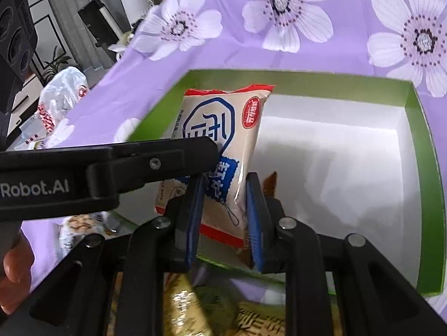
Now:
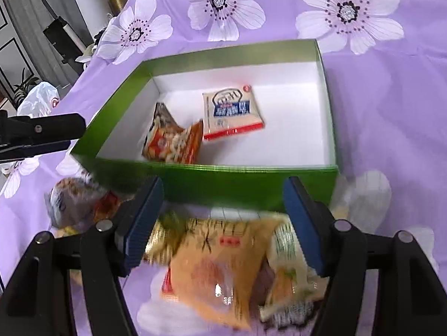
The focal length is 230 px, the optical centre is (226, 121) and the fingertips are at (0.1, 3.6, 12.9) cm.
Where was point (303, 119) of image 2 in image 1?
[378, 176]
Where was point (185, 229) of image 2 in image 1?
[236, 323]
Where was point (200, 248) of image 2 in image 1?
out of view
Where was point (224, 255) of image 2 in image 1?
out of view
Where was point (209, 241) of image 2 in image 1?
out of view
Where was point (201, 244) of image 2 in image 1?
out of view
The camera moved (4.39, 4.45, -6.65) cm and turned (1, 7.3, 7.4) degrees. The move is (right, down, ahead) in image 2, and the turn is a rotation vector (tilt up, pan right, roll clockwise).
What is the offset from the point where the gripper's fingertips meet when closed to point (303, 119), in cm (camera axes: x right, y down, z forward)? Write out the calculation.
Same point in image 1: (378, 176)
Lens distortion: too large to triangulate
Estimated depth ≈ 26.5 cm
Right of the camera ≈ 9.3 cm
Down from the camera ≈ -0.2 cm
From the fingertips = (right, down, depth) − fingertips = (9.3, -0.2, 26.5) − (0.1, 3.6, 12.9) = (9.2, -3.8, 13.6) cm
Would the fingertips close on that exact spot? no
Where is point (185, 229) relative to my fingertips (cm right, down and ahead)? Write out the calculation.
Same point in image 1: (236, 323)
Lens distortion: too large to triangulate
Estimated depth ≈ 17.0 cm
Right of the camera ≈ -3.3 cm
Down from the camera ≈ 8.7 cm
From the fingertips = (right, down, depth) − fingertips = (-3.3, 8.7, 17.0) − (0.1, 3.6, 12.9) = (-3.4, 5.1, 4.1) cm
Would the fingertips close on that exact spot? no
